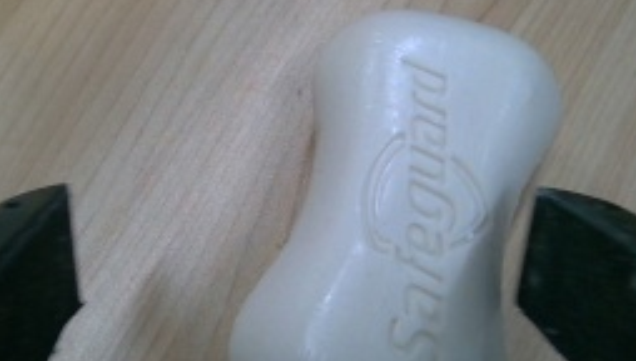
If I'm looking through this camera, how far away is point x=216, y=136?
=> 5.2 inches
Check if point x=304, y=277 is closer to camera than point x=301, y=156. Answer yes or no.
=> yes
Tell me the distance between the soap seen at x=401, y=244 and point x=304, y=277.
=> 0.7 inches
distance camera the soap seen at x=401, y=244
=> 4.0 inches
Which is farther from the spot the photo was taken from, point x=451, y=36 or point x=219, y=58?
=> point x=219, y=58
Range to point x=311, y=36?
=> 5.6 inches
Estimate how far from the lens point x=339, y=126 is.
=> 4.4 inches
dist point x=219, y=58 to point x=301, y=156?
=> 1.3 inches
